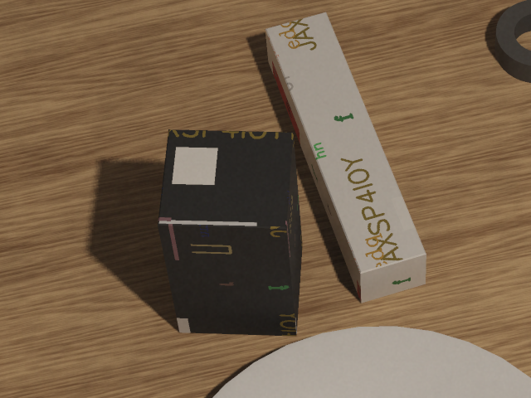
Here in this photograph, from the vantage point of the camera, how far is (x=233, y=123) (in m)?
1.234

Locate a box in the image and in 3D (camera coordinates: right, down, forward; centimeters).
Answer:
[346, 158], at (5.1, -2.5, 116.8)

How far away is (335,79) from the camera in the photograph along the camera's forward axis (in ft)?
3.942

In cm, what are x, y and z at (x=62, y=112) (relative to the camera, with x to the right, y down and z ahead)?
(-13.6, -5.8, 124.7)

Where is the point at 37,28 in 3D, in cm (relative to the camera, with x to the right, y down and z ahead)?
(-15.7, -11.8, 128.6)

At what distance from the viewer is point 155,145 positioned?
1.228 metres

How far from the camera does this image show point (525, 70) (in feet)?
4.026

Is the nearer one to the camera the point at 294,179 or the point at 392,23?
the point at 294,179

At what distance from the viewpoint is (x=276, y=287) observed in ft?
3.592

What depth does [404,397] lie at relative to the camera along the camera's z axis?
1.110 metres

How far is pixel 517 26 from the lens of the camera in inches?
49.00

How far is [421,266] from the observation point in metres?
1.139

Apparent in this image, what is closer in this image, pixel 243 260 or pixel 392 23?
pixel 243 260

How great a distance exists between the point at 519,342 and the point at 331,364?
11.7 cm

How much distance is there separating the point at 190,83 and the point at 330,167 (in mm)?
140

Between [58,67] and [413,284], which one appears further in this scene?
[58,67]

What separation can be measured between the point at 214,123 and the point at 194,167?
17.5 cm

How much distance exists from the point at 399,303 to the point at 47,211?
23.7 centimetres
